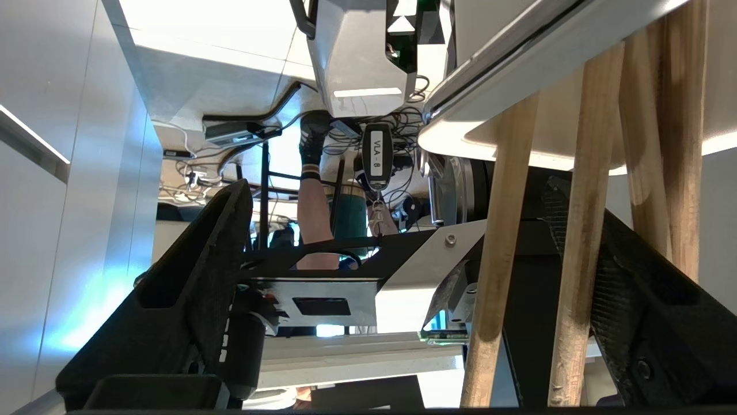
The point at column 267, row 98 sits 122.5 centimeters from the camera.
The point at column 63, row 129 sits 57.7 centimeters from the camera.
The point at column 261, row 104 sits 126.0 centimeters from the camera.
The point at column 252, row 314 sits 34.7 centimeters from the camera.
The point at column 278, row 114 sits 132.9 centimeters from the camera.
